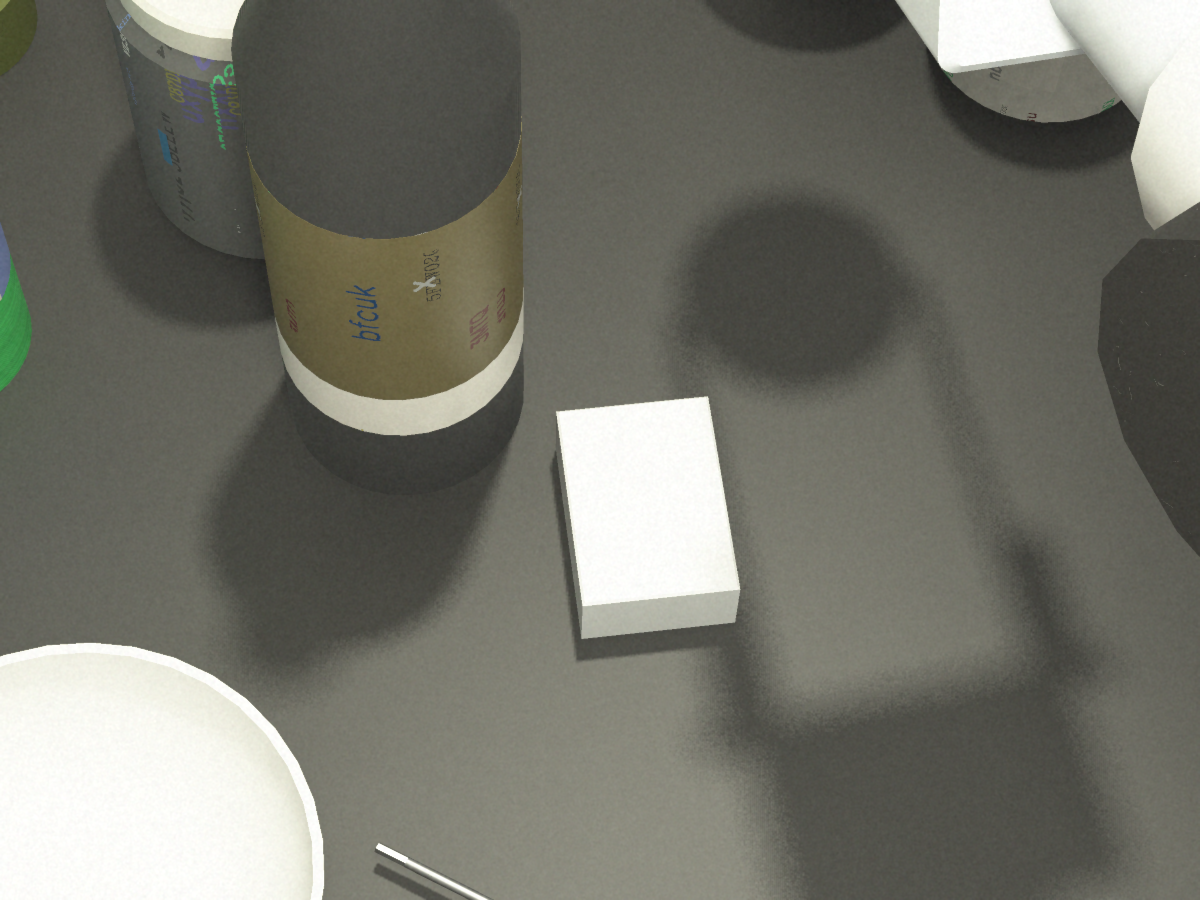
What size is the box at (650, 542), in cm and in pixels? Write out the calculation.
Actual size ≈ 7.1 cm
Edge pixels: (632, 404), (662, 629)
Apparent size = √((662 − 632)² + (629 − 404)²) = 227 px
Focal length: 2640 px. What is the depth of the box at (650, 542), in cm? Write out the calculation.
Distance from the camera = focal length × actual size ÷ apparent size = 2640 × 7.1 ÷ 227 = 82.6 cm
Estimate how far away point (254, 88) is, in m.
0.680
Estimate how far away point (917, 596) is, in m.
0.827
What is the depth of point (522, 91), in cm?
91.5
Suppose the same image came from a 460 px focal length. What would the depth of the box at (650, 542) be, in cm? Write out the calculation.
Distance from the camera = focal length × actual size ÷ apparent size = 460 × 7.1 ÷ 227 = 14.4 cm
